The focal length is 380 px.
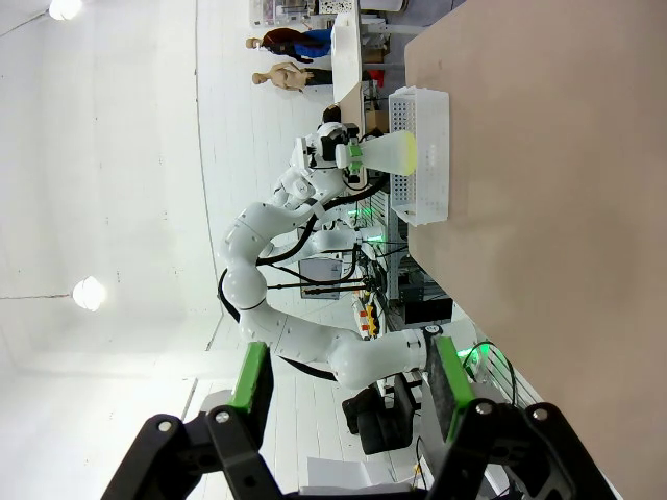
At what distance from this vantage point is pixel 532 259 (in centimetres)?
47.7

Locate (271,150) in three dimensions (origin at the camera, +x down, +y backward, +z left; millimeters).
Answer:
(-1274, -4453, 788)

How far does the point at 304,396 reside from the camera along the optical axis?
368.4 centimetres

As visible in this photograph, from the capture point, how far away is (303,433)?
3.219 m

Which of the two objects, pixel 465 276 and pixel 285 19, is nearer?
pixel 465 276

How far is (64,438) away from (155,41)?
4.692 meters

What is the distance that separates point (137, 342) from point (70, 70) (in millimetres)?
3794

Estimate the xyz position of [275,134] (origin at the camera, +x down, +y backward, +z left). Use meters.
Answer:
(-1.459, -4.402, 0.734)

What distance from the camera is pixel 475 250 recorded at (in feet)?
2.144

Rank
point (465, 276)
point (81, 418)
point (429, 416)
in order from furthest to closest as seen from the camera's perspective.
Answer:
point (81, 418) > point (429, 416) > point (465, 276)

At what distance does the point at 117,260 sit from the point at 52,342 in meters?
1.620

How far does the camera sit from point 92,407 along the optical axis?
3.313m

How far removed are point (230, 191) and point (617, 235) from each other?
4.586 meters

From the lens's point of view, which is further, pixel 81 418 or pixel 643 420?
pixel 81 418

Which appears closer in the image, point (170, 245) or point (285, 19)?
point (285, 19)

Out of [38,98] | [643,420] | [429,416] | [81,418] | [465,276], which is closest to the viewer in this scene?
[643,420]

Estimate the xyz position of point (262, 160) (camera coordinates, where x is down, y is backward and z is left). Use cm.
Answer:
(-115.0, -447.7, 90.5)

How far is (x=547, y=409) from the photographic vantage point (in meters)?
0.092

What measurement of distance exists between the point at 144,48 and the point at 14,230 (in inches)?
122.31

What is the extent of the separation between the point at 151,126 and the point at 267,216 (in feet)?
13.547

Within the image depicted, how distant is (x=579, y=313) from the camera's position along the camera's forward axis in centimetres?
37.7

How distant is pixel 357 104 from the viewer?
1.682 m

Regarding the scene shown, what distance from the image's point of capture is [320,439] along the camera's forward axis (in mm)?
3164
